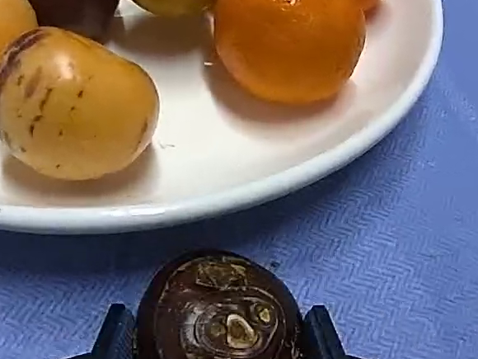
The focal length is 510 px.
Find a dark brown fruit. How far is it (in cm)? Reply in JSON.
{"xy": [219, 356], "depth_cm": 10.5}
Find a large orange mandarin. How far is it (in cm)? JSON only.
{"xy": [288, 21], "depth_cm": 13.5}
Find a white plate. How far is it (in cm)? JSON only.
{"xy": [224, 152], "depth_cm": 15.3}
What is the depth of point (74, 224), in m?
0.104
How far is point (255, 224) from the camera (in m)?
0.149
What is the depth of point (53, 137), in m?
0.112
